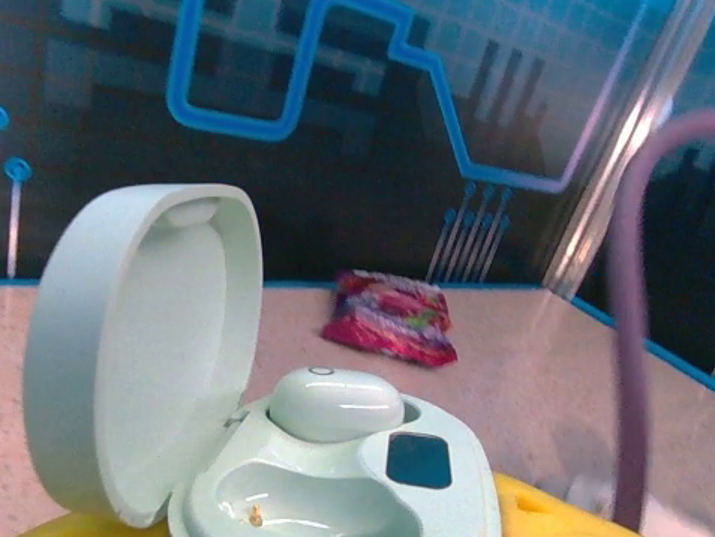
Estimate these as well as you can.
**Question:** distance camera the lid at pixel 137,353
**Answer:** Maybe 7.2 cm.

**Question:** Judging by depth only, is the charging case at pixel 338,516 nearer to the viewer than the surface at 649,69?
**Answer:** Yes.

**Question:** How far is the surface at 691,41 from me, looking through this camera?
**Answer:** I'd estimate 82.0 cm.

**Question:** Where along the depth axis is the surface at 234,149, counting from the camera?
**Answer:** Roughly 55.8 cm from the viewpoint.

**Question:** what is distance of the surface at 174,203 to the camera
**Answer:** Depth: 6.9 cm.

**Question:** Does the surface at 239,39 fall at a range of less than 40 cm from the camera?
**Answer:** No.

**Question:** camera-to-surface at 538,297 minus camera-to-surface at 561,2?
**Answer:** My estimate is 14.7 cm.

**Question:** Between the surface at 649,69 and the lid at pixel 137,353, how far is it?
**Answer:** ~93.4 cm

